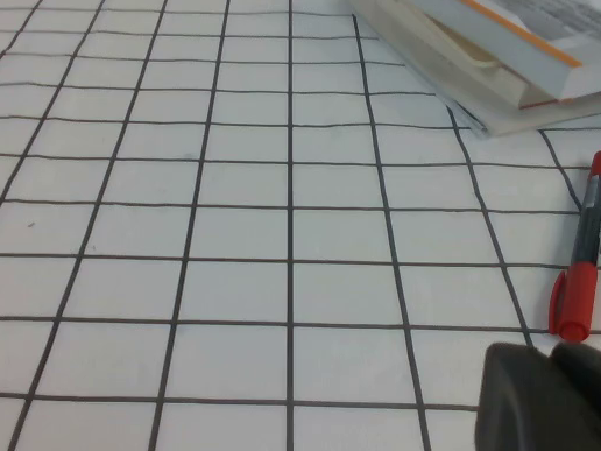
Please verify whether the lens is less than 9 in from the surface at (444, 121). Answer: No
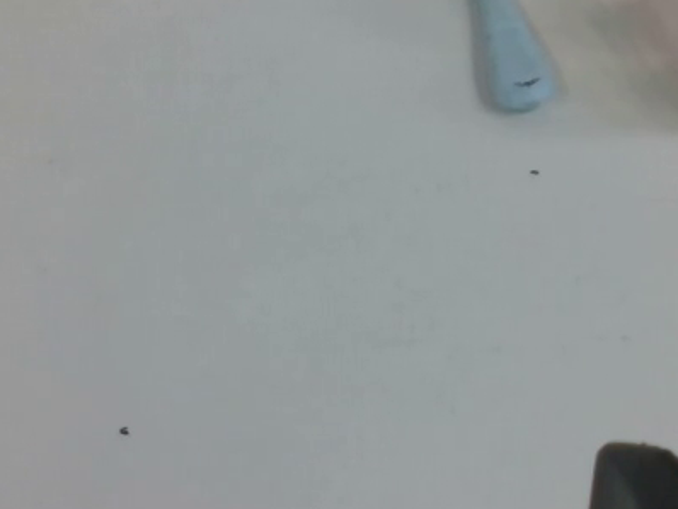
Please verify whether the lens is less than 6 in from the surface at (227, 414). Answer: No
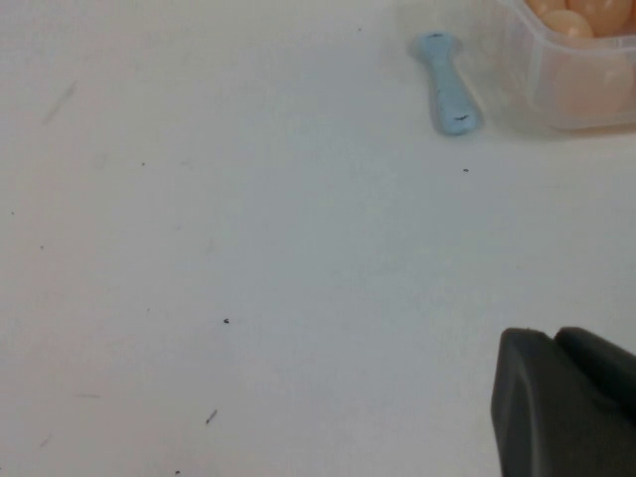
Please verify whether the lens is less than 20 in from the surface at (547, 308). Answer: Yes
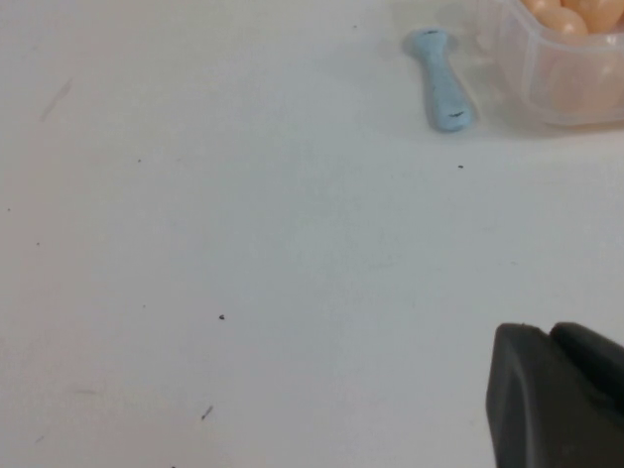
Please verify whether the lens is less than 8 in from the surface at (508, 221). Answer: No
